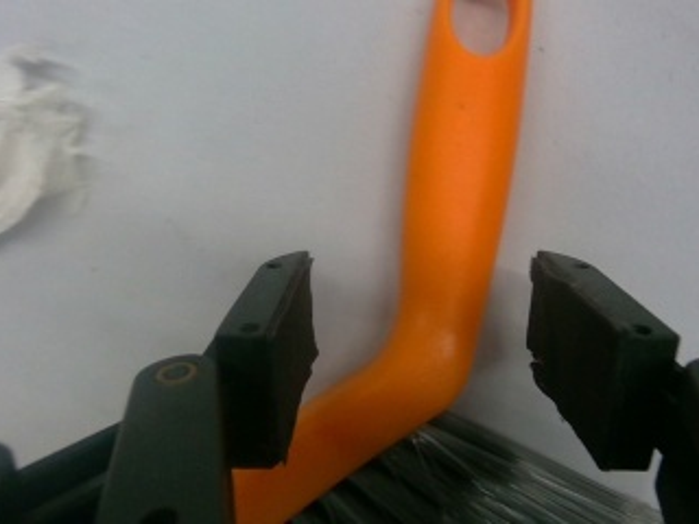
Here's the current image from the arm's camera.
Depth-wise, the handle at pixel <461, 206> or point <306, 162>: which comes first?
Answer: the handle at pixel <461, 206>
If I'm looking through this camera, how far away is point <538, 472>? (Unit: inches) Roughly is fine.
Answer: 4 in
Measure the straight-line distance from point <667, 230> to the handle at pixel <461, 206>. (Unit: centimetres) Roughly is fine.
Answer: 6 cm
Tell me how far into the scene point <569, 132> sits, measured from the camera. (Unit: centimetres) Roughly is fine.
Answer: 11 cm
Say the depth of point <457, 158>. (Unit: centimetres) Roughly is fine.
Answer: 10 cm
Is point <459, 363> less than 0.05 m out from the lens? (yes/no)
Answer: no
